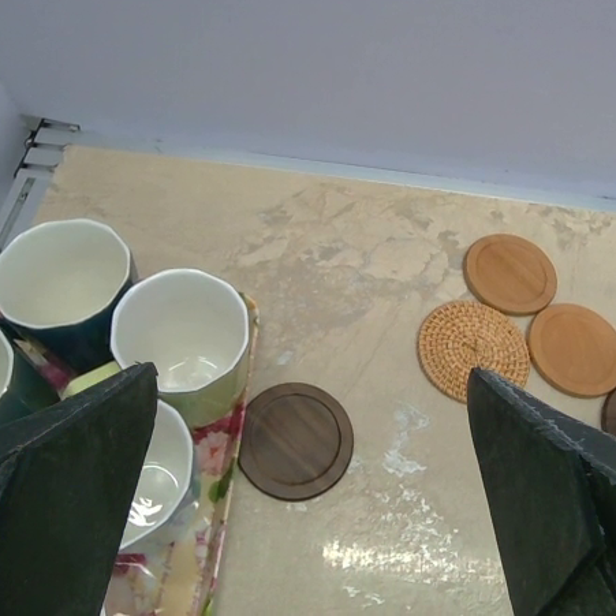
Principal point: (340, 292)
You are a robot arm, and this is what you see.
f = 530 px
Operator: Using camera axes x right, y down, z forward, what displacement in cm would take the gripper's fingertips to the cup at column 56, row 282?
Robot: (-18.5, -3.2, 21.2)
